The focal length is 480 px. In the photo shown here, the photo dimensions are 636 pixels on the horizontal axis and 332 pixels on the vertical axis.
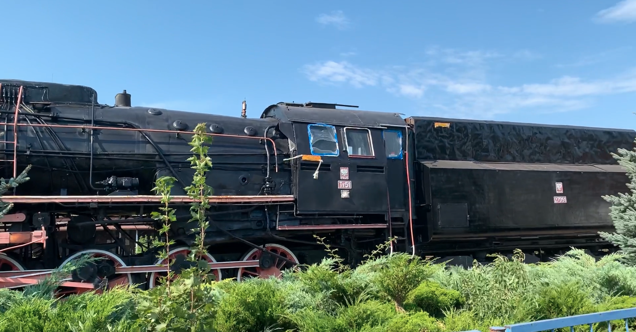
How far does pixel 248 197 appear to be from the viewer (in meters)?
7.73

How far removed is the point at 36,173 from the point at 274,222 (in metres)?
3.66

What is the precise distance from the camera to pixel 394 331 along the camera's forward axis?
4078 mm

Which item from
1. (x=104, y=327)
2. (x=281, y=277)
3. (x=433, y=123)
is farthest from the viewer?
(x=433, y=123)

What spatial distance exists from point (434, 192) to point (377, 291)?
3942 mm

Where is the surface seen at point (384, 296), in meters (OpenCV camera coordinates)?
(0.73, 1.44, 5.32)

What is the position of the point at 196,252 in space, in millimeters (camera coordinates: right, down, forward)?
(-849, 607, 3375)

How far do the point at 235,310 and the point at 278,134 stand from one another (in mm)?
4815

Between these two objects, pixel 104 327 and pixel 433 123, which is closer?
pixel 104 327

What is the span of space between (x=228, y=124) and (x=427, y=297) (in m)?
4.81

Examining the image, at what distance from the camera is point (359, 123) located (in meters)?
8.76

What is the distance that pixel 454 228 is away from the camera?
8969 millimetres

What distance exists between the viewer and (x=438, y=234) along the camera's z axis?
891 centimetres

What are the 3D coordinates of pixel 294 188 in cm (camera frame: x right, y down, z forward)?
(-40, 38, 815)

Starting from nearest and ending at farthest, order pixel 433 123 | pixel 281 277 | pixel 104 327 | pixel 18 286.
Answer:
pixel 104 327
pixel 18 286
pixel 281 277
pixel 433 123

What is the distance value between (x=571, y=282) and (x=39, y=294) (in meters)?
5.63

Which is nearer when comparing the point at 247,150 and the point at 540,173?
the point at 247,150

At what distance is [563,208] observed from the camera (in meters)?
10.0

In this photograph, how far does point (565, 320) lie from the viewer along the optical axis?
11.9ft

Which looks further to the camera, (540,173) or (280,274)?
(540,173)

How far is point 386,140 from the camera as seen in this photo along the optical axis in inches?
349

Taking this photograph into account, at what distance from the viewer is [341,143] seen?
848 cm

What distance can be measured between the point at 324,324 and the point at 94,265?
405 centimetres
